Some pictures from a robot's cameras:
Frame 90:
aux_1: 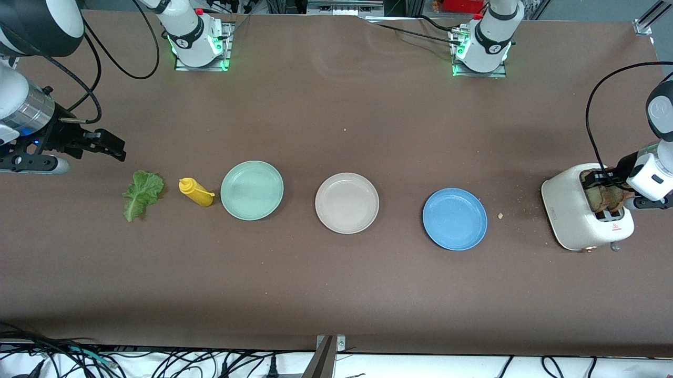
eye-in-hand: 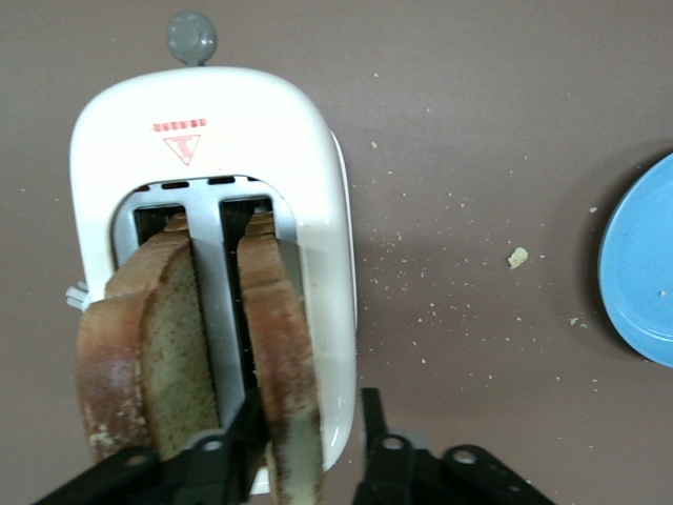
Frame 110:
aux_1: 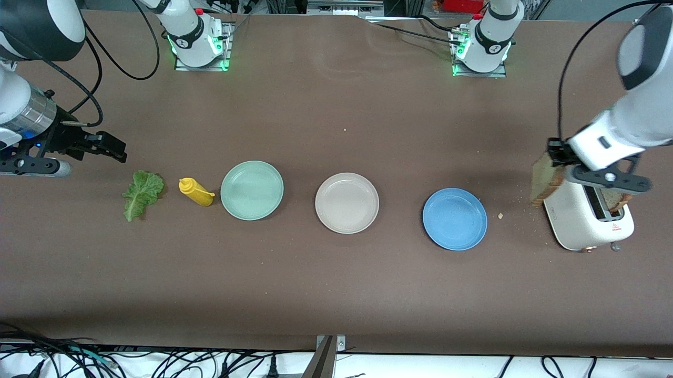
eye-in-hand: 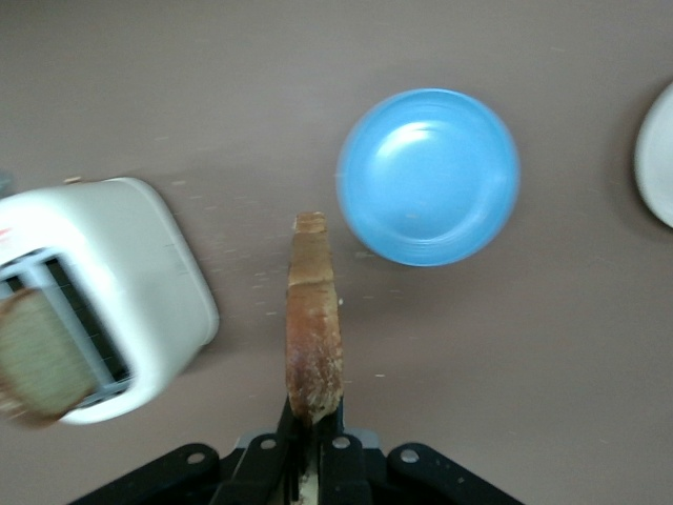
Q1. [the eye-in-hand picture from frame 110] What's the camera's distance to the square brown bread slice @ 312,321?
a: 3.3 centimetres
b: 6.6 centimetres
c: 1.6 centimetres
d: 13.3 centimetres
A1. d

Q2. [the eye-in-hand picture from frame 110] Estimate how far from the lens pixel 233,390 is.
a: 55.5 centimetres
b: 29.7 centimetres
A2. a

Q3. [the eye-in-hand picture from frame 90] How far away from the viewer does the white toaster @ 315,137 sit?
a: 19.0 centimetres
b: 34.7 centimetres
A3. a

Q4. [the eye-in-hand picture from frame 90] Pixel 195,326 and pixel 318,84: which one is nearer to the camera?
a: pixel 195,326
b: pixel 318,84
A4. a

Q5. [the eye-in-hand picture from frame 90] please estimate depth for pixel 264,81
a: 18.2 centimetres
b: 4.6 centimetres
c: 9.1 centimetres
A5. a

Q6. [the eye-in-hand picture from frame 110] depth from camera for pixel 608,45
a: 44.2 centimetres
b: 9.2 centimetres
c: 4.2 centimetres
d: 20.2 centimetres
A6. a

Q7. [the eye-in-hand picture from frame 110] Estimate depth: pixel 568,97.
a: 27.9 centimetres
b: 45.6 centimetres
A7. b

